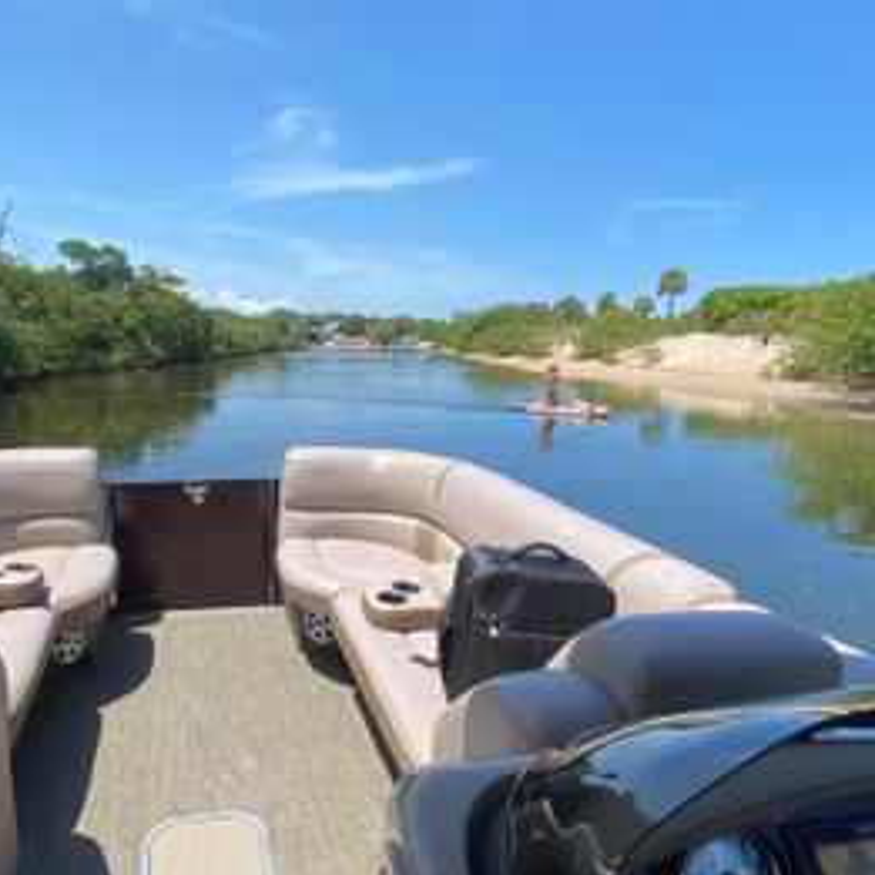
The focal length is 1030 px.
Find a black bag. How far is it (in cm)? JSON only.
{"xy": [514, 611], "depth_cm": 253.9}
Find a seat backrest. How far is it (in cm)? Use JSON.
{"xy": [638, 678], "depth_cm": 146.2}
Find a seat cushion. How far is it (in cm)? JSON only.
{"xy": [393, 678], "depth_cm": 275.7}
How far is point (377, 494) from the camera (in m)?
4.242
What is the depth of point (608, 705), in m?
1.453
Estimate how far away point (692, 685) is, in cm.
144.5
